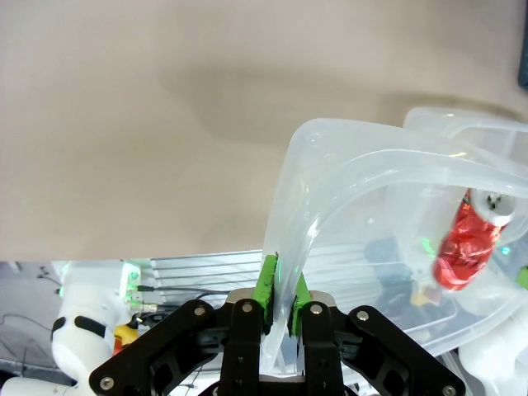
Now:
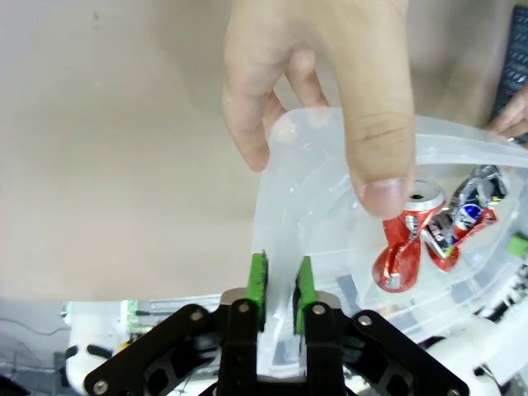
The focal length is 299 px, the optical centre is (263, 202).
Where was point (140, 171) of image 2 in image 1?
[139, 77]
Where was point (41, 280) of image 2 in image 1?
[26, 232]
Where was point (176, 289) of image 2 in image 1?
[179, 242]
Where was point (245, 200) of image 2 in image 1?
[263, 118]
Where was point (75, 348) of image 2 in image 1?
[63, 319]
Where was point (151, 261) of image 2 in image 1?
[149, 202]
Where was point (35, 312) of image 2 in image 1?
[45, 306]
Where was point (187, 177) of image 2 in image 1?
[194, 85]
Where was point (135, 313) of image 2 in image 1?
[137, 288]
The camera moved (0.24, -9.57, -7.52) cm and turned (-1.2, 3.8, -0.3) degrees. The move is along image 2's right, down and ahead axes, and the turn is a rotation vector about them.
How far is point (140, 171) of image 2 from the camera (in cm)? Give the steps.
Match in image 1: (139, 77)
Lens distortion: too large to triangulate
Estimated depth ≈ 33.0 cm
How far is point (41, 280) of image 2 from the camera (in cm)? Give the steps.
Match in image 1: (26, 232)
Lens distortion: too large to triangulate
Estimated depth ≈ 39.1 cm
